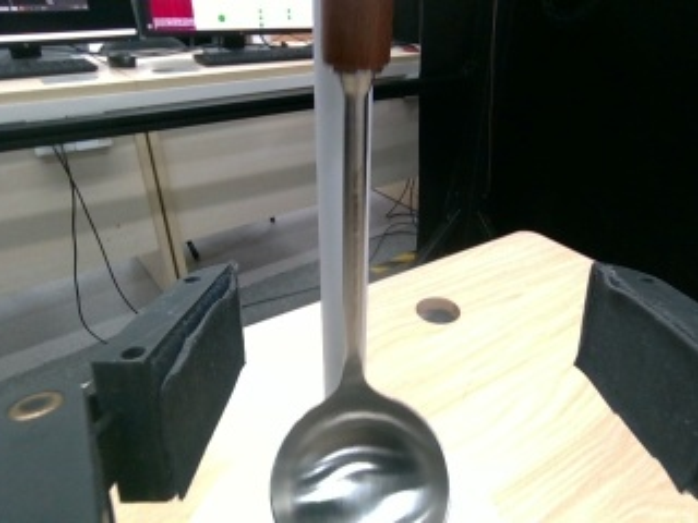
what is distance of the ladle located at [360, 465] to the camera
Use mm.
Approximately 184mm.
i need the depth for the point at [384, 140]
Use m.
Approximately 1.981m.
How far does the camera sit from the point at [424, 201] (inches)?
Approximately 68.2in.
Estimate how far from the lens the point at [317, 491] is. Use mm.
Approximately 178mm.
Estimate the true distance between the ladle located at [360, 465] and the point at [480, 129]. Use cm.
Approximately 145.0cm.
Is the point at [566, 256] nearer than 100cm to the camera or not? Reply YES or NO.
YES.
